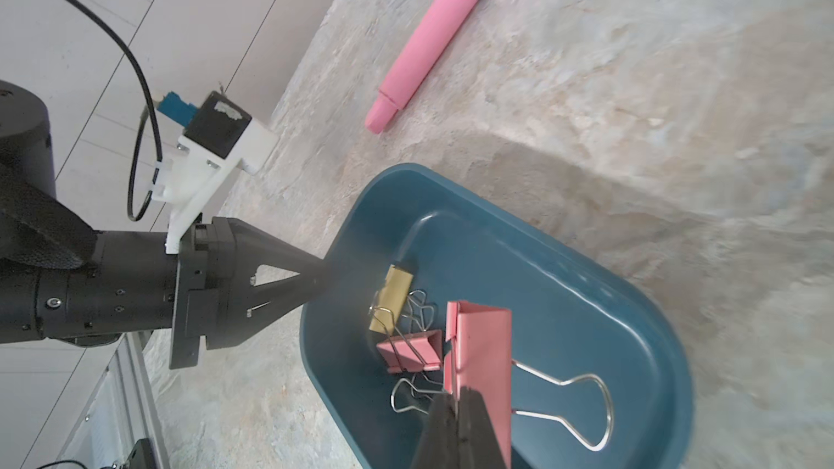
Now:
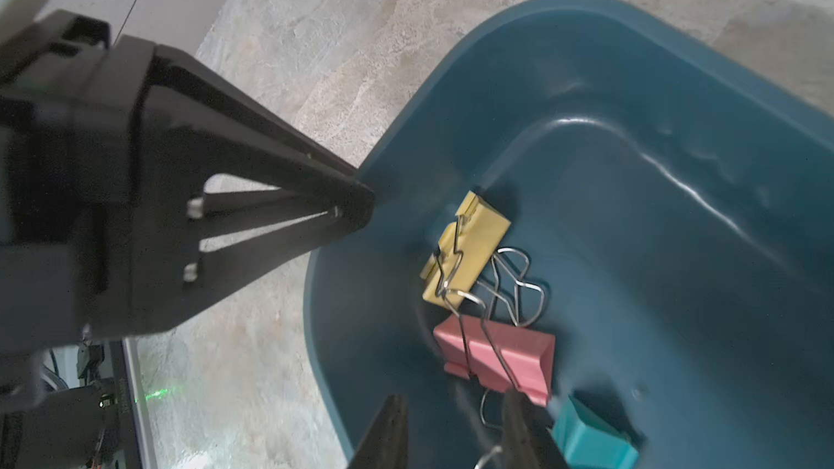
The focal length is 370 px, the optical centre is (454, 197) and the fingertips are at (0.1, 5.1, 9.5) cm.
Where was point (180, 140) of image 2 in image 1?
[250, 250]
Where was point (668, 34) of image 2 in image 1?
[443, 180]
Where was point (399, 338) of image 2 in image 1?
[360, 357]
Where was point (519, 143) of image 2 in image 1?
[412, 231]
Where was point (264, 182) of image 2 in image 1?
[278, 269]
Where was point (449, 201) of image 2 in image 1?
[381, 273]
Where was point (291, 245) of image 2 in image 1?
[294, 300]
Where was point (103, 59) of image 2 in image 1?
[214, 227]
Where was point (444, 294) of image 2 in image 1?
[382, 325]
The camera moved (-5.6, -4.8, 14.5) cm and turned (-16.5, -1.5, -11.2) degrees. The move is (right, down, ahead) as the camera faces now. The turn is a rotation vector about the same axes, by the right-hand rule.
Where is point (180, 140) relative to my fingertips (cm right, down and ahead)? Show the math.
Same point in image 1: (250, 250)
Lens distortion: small
Corrected for the turn = (250, 250) rotated by (16.5, 1.5, 11.2) degrees = (263, 103)
Parallax in x = 263 - 180 = 83 px
Pixels from centre = 263 - 454 = -191 px
Depth = (focal length · move right - pixels from centre · move ahead) / parallax = (370 · (-5.6) - (-191) · 14.5) / 83 = (-2072 - (-2769.5)) / 83 = 697.5 / 83 = 8.4 cm
Right of the camera = (x - centre x) · depth / focal length = (180 - 454) · 8.4 / 370 = -6.2 cm
Down from the camera = (y - centre y) · depth / focal length = (140 - 197) · 8.4 / 370 = -1.3 cm
Offset = (right, down, depth) - fingertips = (-6.2, -1.3, 8.4) - (0.1, 5.1, 9.5) = (-6.3, -6.4, -1.1) cm
Would closing now pinch that exact spot? no
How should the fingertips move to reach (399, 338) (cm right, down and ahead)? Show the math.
Same point in image 1: (360, 357)
Lens distortion: small
Corrected for the turn = (360, 357) rotated by (16.5, 1.5, 11.2) degrees = (359, 223)
Parallax in y = 223 - 338 = -115 px
Pixels from centre = 223 - 197 = 26 px
Depth = (focal length · move down - pixels from centre · move ahead) / parallax = (370 · (-4.8) - 26 · 14.5) / (-115) = (-1776 - 377) / (-115) = -2153 / (-115) = 18.7 cm
Right of the camera ≈ -2.8 cm
Down from the camera ≈ 6.7 cm
Offset = (right, down, depth) - fingertips = (-2.8, 6.7, 18.7) - (0.1, 5.1, 9.5) = (-2.9, 1.6, 9.2) cm
Would closing now pinch that exact spot? no
